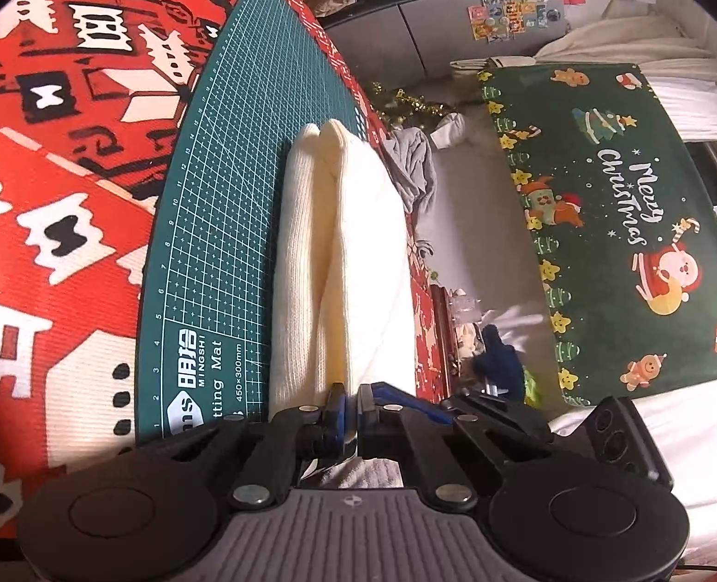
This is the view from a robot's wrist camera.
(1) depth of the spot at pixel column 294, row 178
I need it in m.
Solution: About 0.209 meters.
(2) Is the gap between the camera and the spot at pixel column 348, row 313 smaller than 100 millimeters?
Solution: No.
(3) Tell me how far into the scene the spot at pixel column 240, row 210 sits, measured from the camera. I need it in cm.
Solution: About 17.6 centimeters.
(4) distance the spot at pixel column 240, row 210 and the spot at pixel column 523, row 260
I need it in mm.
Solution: About 1218 millimeters.
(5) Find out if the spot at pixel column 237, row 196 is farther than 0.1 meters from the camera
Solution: Yes.
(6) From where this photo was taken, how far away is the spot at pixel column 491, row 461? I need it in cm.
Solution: About 6.7 centimeters.
